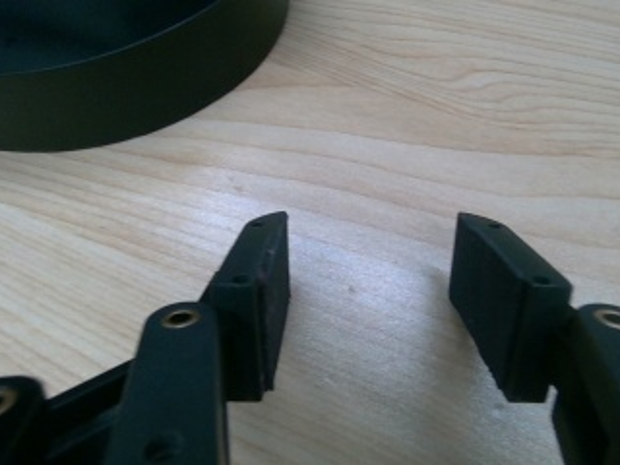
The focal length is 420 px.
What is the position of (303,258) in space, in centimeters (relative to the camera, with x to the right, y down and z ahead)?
(-0.2, 0.7, 11.6)

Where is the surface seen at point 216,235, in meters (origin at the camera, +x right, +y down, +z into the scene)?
(-0.026, 0.001, 0.121)

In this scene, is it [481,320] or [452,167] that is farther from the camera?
[452,167]

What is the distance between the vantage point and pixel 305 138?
13.7 centimetres

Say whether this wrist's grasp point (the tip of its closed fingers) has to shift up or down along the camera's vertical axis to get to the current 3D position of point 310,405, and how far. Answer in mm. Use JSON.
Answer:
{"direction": "down", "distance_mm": 33}

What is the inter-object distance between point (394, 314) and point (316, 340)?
2.1 centimetres

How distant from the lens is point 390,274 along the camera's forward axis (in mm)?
112

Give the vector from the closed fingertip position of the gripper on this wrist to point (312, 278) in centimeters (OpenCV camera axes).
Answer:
(-1.5, 0.6, 0.1)

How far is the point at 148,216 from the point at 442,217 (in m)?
0.085

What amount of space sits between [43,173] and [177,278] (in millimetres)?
60

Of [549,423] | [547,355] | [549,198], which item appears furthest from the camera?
[549,198]

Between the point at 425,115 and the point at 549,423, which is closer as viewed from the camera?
the point at 549,423

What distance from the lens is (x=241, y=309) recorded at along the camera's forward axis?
2.73 inches

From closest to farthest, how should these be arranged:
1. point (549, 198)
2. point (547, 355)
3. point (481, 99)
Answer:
point (547, 355) < point (549, 198) < point (481, 99)

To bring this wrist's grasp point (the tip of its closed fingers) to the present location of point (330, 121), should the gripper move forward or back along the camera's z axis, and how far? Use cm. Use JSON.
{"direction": "forward", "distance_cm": 2.8}

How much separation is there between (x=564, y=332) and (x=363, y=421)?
0.160 feet

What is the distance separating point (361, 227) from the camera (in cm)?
11.9

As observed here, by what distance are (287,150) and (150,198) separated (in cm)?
4.4

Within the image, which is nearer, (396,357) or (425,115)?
(396,357)

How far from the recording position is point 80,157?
13.8 centimetres

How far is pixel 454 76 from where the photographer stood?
14.8 cm

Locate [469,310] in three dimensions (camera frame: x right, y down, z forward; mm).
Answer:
(35, 17, 90)

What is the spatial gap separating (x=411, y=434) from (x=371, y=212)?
0.059m

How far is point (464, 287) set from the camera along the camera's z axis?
90 mm

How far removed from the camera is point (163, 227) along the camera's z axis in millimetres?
123

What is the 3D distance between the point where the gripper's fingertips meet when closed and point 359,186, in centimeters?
2.5

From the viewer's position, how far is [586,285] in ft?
0.349
